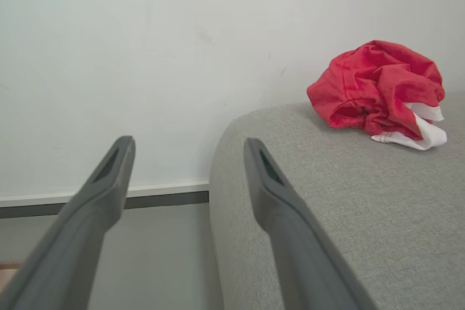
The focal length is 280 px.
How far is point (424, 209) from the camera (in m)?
0.243
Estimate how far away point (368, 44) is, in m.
0.383
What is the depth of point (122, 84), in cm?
57.8
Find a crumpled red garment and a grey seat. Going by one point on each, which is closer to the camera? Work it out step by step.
Crumpled red garment: at (375, 88), depth: about 32.9 cm
Grey seat: at (426, 208), depth: about 24.2 cm
Compare the depths: 24.2 < 32.9
Closer to the camera: grey seat
